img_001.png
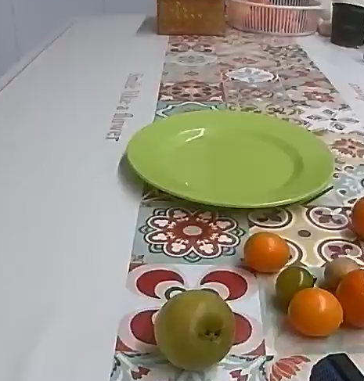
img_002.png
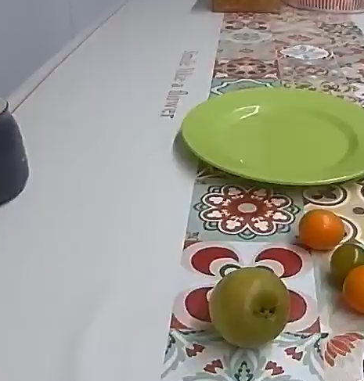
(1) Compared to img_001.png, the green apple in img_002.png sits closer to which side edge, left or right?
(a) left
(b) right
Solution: (b) right
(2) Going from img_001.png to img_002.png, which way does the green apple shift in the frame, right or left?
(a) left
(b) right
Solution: (b) right
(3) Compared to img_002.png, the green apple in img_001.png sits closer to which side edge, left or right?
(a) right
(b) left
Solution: (b) left
